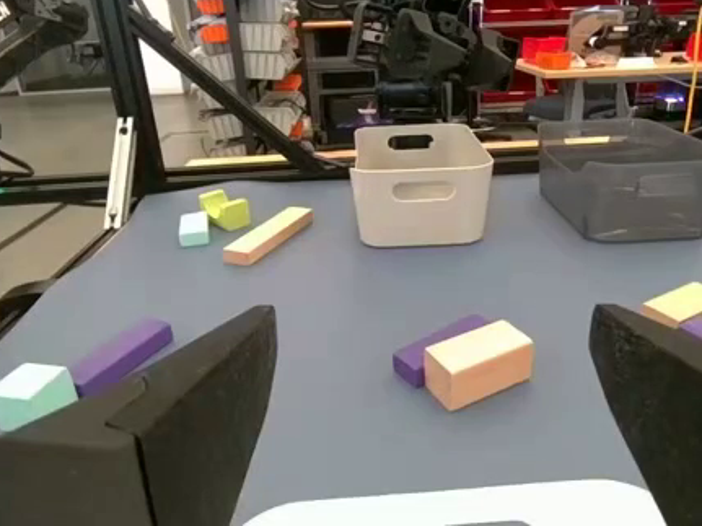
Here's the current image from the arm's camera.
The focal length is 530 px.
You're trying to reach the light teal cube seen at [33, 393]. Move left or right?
left
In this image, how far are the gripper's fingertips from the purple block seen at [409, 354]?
232 millimeters
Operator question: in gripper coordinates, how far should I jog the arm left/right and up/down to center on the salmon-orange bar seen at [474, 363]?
right 44 millimeters, down 120 millimeters
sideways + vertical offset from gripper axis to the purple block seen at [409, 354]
right 8 millimeters, down 131 millimeters
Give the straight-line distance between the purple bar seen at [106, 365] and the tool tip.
304 millimeters
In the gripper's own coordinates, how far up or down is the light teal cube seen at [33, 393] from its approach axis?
down 130 millimeters
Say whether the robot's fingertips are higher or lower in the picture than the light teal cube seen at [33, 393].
higher
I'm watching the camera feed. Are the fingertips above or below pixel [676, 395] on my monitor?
above
